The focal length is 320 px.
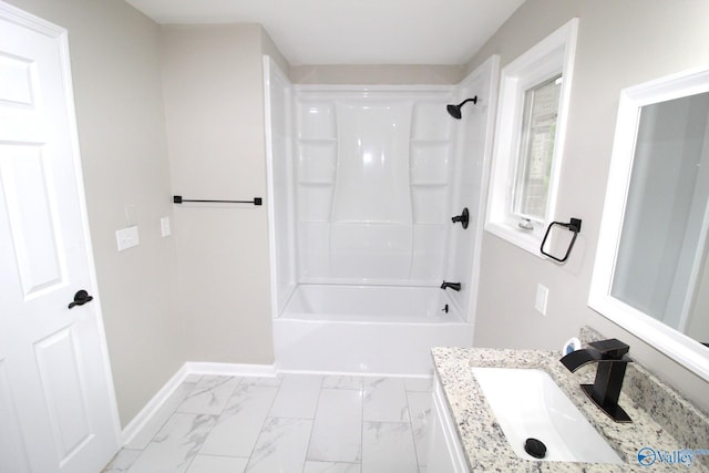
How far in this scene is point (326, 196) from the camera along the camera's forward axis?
120 inches

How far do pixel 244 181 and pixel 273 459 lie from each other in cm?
166

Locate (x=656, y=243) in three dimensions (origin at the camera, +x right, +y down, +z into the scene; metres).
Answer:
(0.91, 0.02, 0.95)

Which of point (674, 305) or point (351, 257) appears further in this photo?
point (351, 257)

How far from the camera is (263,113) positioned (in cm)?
204

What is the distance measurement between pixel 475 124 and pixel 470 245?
91cm

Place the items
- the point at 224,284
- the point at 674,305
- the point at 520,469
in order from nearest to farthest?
the point at 520,469 → the point at 674,305 → the point at 224,284

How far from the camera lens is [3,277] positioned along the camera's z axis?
1.17 m

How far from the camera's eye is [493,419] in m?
0.85

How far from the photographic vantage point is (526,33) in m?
1.61

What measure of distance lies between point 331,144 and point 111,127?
1700 millimetres

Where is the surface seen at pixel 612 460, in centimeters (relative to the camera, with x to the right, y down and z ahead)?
(67, 58, 82)

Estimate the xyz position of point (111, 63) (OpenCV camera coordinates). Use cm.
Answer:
(-123, -88, 160)

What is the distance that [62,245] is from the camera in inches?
54.7

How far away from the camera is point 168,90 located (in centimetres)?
202

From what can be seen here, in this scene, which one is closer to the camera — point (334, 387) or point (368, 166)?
point (334, 387)

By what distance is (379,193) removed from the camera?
3.01 m

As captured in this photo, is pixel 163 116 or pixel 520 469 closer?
pixel 520 469

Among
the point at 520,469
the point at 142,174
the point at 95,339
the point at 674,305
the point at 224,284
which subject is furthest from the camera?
the point at 224,284

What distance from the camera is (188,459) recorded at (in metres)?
1.71

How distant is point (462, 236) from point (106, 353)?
2494 millimetres

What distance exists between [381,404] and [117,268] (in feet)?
5.89

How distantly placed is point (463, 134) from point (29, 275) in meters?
2.87
